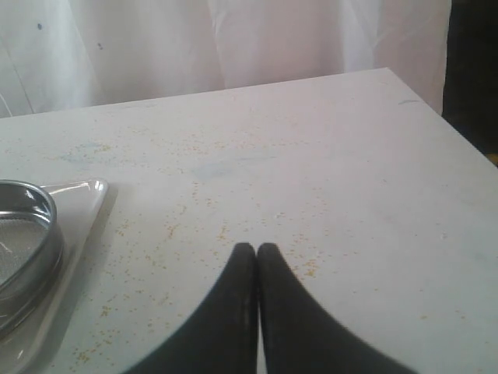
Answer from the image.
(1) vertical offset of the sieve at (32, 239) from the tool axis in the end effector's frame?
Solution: down 12.8 centimeters
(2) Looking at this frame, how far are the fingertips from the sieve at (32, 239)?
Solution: 35.2 centimeters
